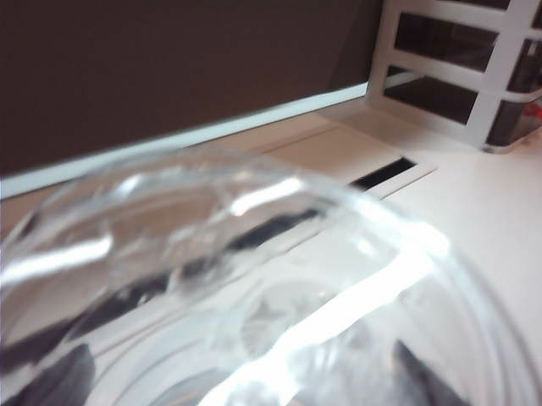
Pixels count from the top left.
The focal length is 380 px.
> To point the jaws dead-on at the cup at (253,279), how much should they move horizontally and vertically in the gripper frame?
left by 0.6 centimeters; down by 6.2 centimeters
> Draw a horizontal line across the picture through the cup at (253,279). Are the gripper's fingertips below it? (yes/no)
yes
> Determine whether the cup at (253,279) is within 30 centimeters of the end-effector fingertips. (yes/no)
yes
